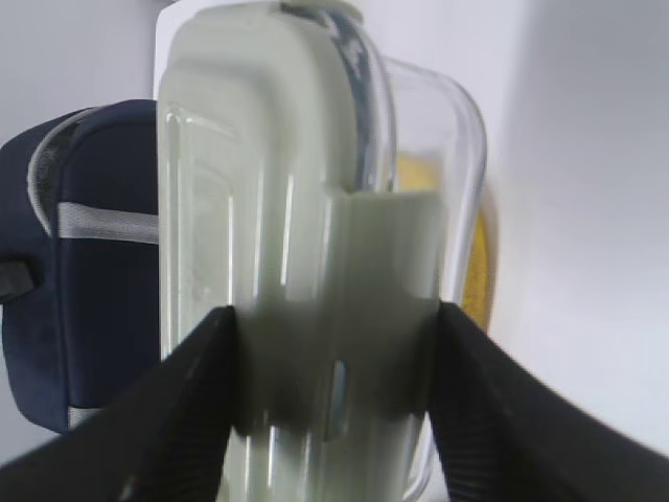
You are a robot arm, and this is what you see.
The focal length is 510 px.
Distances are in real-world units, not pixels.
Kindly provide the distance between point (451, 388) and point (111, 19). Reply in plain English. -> Measured point to point, point (451, 388) and point (111, 19) are 83.5cm apart.
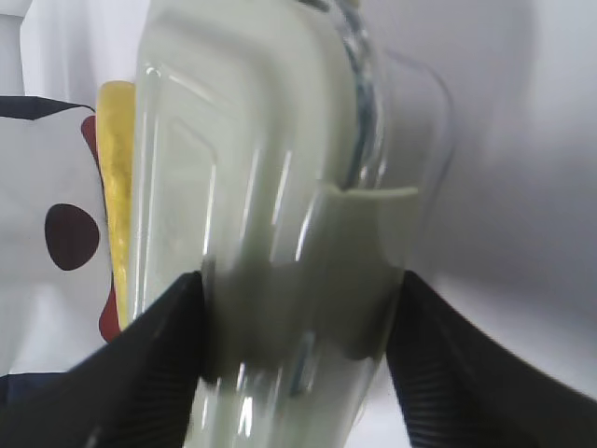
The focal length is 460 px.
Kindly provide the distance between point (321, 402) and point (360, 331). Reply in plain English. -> Measured point to point, point (321, 402) and point (360, 331) are 2.0cm apart.
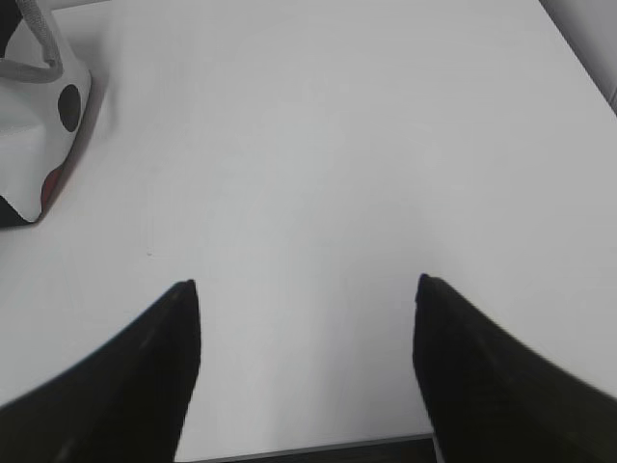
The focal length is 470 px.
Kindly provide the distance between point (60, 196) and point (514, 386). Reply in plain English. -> Measured point to point, point (60, 196) and point (514, 386) are 47.3cm apart.
